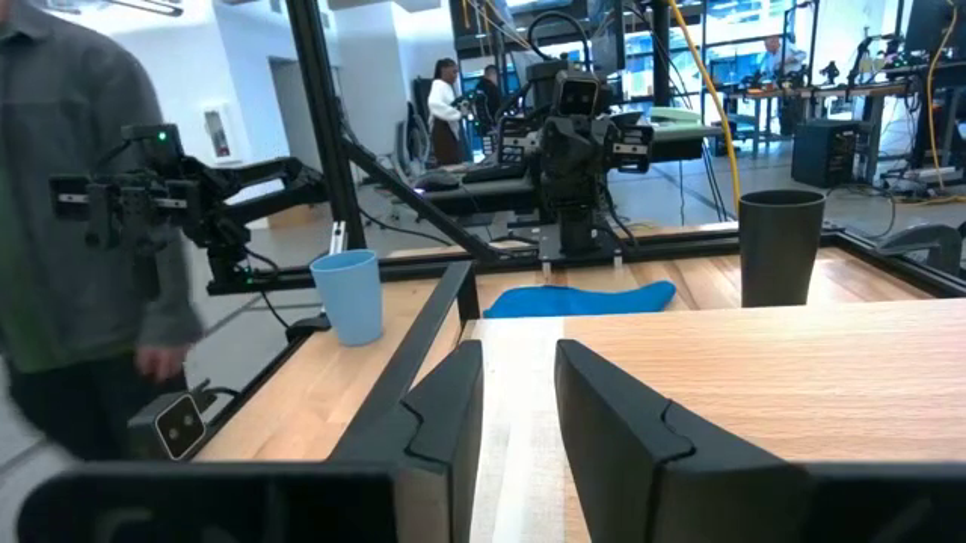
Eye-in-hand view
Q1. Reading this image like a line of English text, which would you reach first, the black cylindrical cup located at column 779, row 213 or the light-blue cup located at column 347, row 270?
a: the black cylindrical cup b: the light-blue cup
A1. b

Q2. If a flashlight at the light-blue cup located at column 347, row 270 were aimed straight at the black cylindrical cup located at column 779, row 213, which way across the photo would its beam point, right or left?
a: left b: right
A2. b

